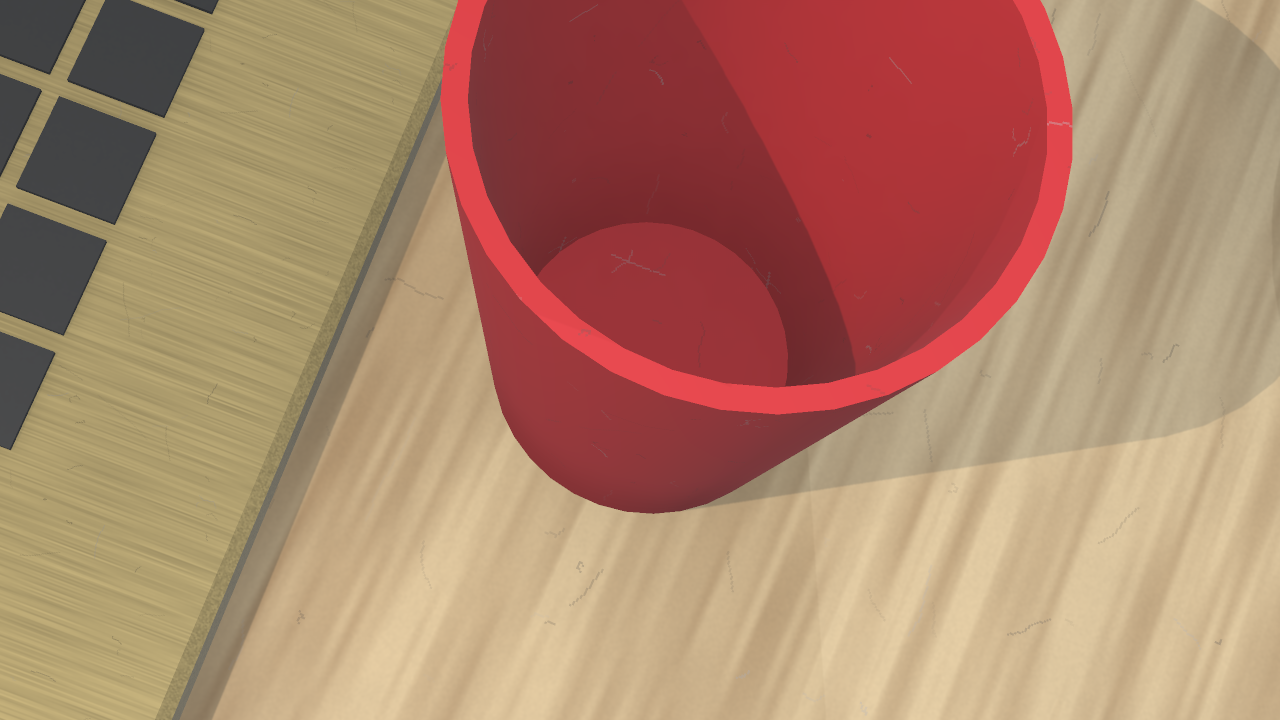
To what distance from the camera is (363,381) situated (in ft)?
1.098

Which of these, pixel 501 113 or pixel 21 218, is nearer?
pixel 501 113

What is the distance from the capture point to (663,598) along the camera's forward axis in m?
0.331

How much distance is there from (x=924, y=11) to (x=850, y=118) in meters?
0.031

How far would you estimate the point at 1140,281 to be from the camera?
35.4cm

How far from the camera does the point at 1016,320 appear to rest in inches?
13.78

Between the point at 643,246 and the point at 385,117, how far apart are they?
46 mm

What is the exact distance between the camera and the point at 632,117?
0.307m

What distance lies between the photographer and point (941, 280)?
0.874 ft

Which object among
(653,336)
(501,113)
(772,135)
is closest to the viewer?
(501,113)

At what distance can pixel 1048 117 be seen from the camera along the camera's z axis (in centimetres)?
24.1

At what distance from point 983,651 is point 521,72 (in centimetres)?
12.7

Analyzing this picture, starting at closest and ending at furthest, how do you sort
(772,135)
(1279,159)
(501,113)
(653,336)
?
(501,113), (772,135), (653,336), (1279,159)

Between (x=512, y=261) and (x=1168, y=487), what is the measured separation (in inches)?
6.17

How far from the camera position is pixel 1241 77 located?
367 mm

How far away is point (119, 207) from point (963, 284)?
0.139 m

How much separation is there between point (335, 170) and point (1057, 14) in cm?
12.9

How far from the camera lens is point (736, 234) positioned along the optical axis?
338mm

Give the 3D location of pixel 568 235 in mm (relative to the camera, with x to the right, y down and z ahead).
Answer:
(-11, -20, 336)

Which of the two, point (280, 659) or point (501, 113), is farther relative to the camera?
point (280, 659)

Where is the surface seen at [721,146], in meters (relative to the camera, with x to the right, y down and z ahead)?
(0.012, -0.032, 0.316)

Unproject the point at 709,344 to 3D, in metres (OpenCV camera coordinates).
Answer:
(0.011, -0.002, 0.339)

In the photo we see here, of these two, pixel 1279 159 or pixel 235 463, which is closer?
pixel 235 463
